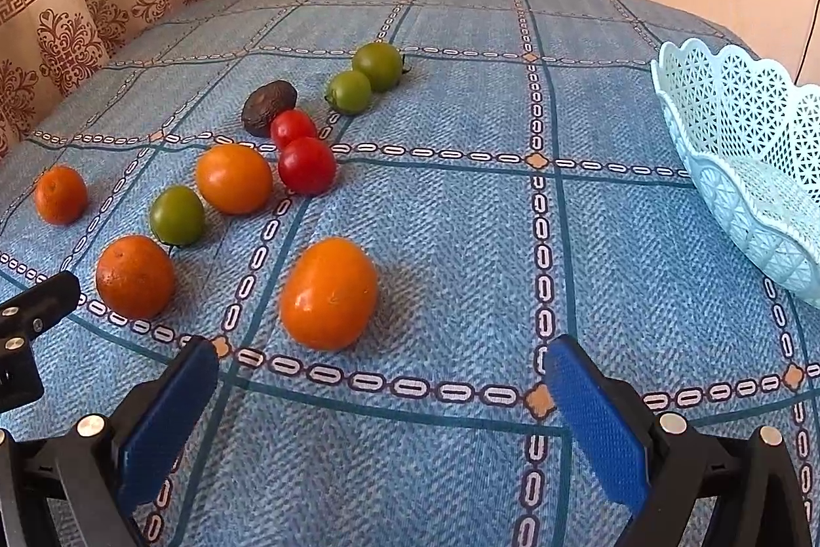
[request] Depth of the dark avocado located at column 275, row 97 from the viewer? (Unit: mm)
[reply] 231mm
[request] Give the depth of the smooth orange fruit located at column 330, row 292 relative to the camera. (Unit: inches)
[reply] 5.2in
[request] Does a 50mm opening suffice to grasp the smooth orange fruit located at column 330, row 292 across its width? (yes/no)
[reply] yes
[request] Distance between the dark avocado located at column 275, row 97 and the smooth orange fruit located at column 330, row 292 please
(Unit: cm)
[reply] 14.9cm
